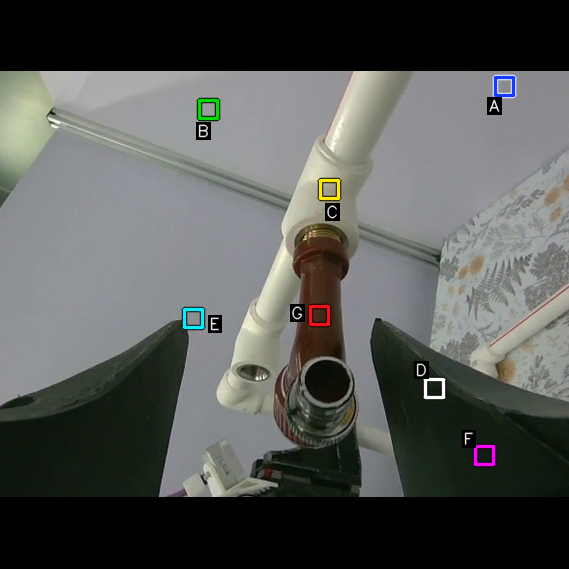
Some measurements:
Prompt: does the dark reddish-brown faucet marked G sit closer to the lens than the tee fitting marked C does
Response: yes

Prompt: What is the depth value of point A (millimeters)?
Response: 534 mm

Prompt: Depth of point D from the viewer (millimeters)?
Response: 90 mm

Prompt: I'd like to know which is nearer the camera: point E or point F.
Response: point F

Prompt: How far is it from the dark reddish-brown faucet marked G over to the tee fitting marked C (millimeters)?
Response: 72 mm

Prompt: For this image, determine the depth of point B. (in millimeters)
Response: 717 mm

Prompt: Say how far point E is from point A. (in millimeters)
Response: 649 mm

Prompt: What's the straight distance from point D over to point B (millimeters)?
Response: 743 mm

